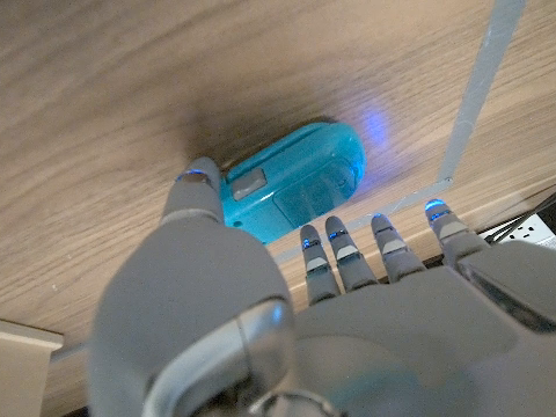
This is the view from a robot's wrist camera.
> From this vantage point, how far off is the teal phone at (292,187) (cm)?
13.5 cm.
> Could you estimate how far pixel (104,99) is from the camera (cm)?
11.1 cm.
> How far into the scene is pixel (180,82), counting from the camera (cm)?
11.3 cm.
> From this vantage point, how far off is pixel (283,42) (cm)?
11.0 cm.
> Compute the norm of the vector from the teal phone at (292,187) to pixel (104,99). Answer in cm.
8.6 cm.
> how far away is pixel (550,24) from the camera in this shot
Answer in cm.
13.4 cm.
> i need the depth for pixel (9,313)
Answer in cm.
21.0 cm.
